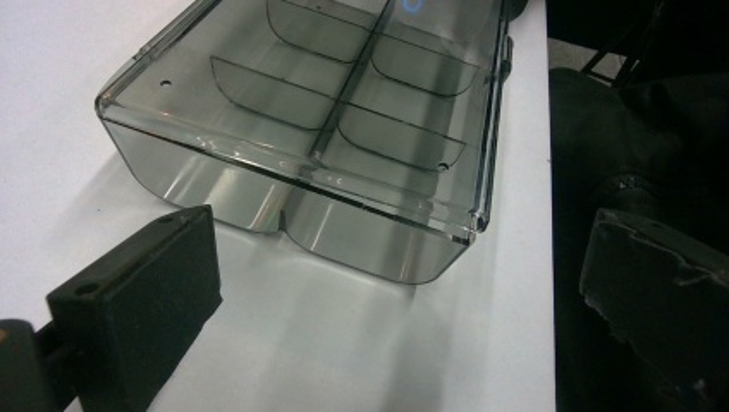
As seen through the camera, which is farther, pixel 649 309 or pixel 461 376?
pixel 461 376

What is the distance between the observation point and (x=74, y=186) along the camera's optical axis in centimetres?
14.9

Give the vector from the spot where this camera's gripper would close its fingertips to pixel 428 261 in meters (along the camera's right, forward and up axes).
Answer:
(0.013, 0.016, -0.012)

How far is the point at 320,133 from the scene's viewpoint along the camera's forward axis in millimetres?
181

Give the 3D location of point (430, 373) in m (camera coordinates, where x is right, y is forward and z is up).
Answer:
(0.024, 0.134, -0.060)

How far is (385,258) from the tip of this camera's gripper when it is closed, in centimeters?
2.6

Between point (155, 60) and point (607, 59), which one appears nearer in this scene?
point (155, 60)

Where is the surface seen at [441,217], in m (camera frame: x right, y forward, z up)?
(0.024, 0.116, -0.003)

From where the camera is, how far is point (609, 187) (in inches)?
7.43

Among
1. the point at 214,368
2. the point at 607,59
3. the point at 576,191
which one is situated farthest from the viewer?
the point at 607,59

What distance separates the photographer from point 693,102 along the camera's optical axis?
22.1cm

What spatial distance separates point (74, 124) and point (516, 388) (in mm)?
214

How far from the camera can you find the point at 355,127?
173mm

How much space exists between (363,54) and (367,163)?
6.9cm

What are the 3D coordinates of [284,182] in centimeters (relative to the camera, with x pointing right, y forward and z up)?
(-2.4, 11.3, 0.7)

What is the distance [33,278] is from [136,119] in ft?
0.227

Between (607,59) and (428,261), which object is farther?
(607,59)

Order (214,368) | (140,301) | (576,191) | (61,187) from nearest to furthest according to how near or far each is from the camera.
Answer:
1. (140,301)
2. (214,368)
3. (61,187)
4. (576,191)

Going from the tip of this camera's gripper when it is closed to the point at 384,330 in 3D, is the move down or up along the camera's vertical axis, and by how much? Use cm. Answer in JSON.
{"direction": "down", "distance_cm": 3.9}

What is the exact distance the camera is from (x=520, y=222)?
0.178m

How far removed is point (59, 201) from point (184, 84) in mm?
66

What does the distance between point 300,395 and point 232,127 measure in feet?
0.396

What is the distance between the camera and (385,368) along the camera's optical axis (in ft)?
0.434

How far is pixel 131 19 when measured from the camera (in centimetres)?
20.8

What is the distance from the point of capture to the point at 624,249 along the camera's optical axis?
7.6 centimetres

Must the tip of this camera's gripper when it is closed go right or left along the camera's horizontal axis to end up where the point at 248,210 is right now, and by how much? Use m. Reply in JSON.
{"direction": "left", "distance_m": 0.052}

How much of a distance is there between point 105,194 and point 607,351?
0.741 ft
